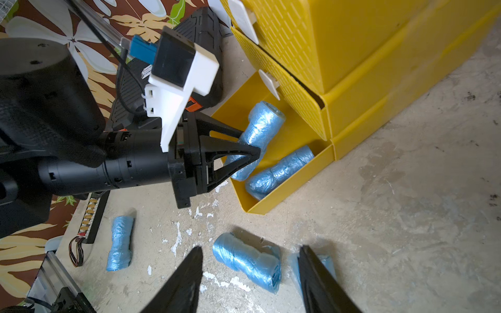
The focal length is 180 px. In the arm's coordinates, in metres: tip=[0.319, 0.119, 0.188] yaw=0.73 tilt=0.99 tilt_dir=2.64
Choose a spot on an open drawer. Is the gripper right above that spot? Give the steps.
Open drawer: pixel (287, 193)
Where the gripper would land: (310, 250)
Gap right in the picture ~ -0.017 m
Gap up in the picture ~ 0.069 m
Picture right, in the arm's axes = (cos(yaw), sin(yaw)) = (cos(0.73), sin(0.73)) = (0.745, 0.667)
Picture up, in the arm's axes = (-sin(yaw), cos(yaw)) = (-0.667, 0.745)
Move = gap right * picture right + gap up * picture up = -0.017 * (0.745, 0.667) + 0.069 * (-0.667, 0.745) = (-0.059, 0.040) m
Target = tip + move = (0.319, 0.119) + (-0.059, 0.040) = (0.260, 0.159) m
Length of the move = sqrt((-0.059)**2 + 0.040**2) = 0.071 m
Lined up (within 0.02 m)? 0.071 >= 0.02, so no
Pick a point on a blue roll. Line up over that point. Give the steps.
Blue roll: pixel (267, 119)
Where the gripper would land: (310, 250)
Gap right in the picture ~ -0.009 m
Gap up in the picture ~ 0.128 m
Picture right, in the arm's axes = (cos(yaw), sin(yaw)) = (cos(0.73), sin(0.73)) = (0.745, 0.667)
Picture up, in the arm's axes = (-sin(yaw), cos(yaw)) = (-0.667, 0.745)
Move = gap right * picture right + gap up * picture up = -0.009 * (0.745, 0.667) + 0.128 * (-0.667, 0.745) = (-0.092, 0.089) m
Target = tip + move = (0.319, 0.119) + (-0.092, 0.089) = (0.227, 0.208) m
Length of the move = sqrt((-0.092)**2 + 0.089**2) = 0.128 m
Lined up already (within 0.02 m)? 0.128 >= 0.02, so no
